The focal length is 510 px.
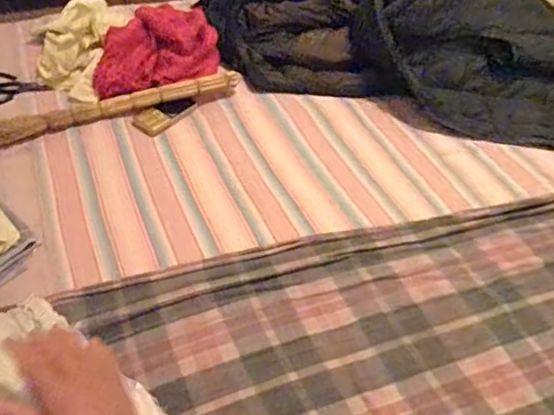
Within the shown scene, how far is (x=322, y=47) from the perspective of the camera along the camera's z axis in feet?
3.520

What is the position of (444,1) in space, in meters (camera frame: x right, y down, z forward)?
(0.318, -0.404, 1.046)

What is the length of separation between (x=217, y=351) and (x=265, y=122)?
0.475m

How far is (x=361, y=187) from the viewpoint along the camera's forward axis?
91.0 cm

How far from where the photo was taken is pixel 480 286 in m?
0.807

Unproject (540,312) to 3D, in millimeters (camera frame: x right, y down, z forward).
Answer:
(356, 143, 801)

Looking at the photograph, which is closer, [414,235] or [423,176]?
[414,235]

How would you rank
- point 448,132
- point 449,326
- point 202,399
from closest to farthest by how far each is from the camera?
point 202,399, point 449,326, point 448,132

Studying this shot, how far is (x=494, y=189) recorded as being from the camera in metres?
0.941

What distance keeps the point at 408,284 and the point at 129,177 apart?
0.457 metres

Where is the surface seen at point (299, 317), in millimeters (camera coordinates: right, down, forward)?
(25, 146, 704)

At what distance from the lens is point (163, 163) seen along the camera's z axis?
2.819 feet

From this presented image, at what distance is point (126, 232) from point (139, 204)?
0.188ft

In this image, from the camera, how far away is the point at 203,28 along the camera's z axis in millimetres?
1023

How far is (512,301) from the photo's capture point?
80.2cm

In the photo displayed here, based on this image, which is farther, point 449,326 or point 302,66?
point 302,66

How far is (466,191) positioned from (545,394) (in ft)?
1.108

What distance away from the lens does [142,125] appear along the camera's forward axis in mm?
885

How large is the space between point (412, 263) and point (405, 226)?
0.074m

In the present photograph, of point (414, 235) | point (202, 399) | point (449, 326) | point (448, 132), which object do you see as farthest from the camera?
point (448, 132)

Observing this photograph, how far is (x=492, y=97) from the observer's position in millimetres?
1076

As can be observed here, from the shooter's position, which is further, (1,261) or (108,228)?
(108,228)

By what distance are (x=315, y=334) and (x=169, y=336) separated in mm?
191
